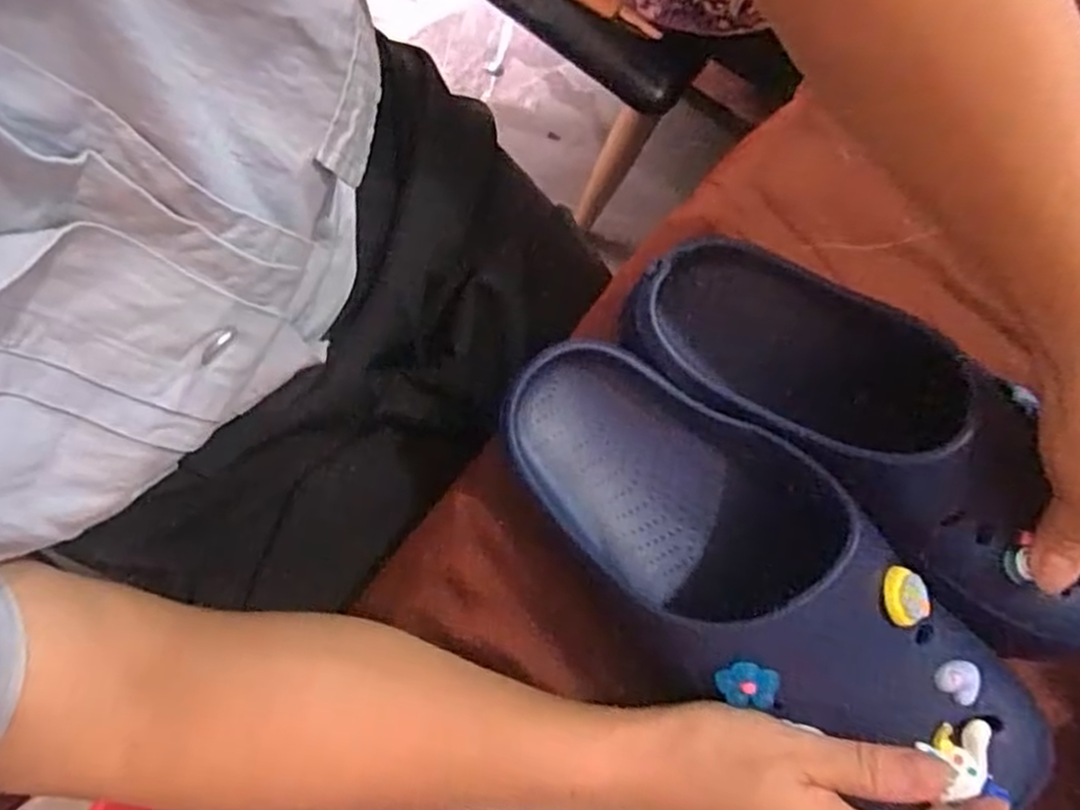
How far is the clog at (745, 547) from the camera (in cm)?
35.4
